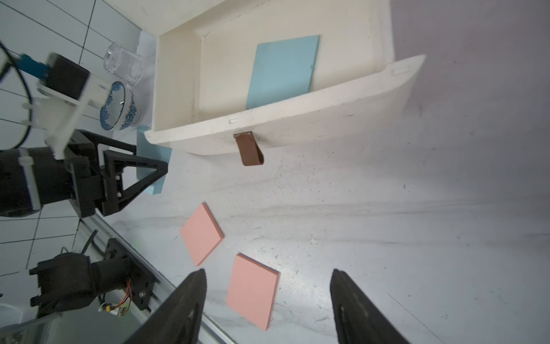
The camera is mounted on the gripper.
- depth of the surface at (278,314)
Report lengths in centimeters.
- 27.5 cm.
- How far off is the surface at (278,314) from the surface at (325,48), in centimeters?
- 32.2 cm.
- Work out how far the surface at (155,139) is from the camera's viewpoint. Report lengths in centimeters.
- 22.1 cm.
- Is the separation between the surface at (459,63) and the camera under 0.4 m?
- Yes.
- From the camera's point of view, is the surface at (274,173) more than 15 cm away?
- Yes.
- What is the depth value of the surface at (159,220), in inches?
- 16.6 in.
